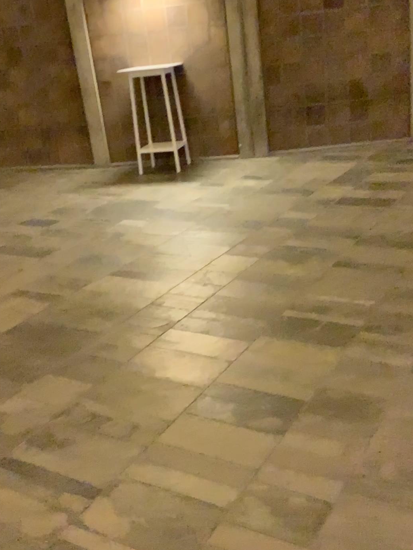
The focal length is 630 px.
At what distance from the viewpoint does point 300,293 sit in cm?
361

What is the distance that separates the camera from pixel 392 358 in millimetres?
2809

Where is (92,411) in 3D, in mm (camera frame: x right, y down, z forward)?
(-477, 575, 2710)

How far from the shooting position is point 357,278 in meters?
3.71

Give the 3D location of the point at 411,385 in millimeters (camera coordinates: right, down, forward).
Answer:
(838, 452, 2591)

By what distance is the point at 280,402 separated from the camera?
261 cm

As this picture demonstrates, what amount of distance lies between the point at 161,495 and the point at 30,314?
1.92 metres

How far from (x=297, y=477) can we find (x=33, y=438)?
1075 millimetres

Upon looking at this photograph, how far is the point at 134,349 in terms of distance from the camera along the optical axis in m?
3.21

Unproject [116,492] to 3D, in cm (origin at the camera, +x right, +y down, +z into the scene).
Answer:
(-31, 74, 221)

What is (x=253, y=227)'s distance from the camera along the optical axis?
4.83 meters

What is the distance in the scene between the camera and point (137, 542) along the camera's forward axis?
1.99 m

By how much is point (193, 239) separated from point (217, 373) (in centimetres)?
195

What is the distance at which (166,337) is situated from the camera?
329cm

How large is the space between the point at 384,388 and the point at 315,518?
0.79 m

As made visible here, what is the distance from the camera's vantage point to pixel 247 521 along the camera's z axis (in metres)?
2.01
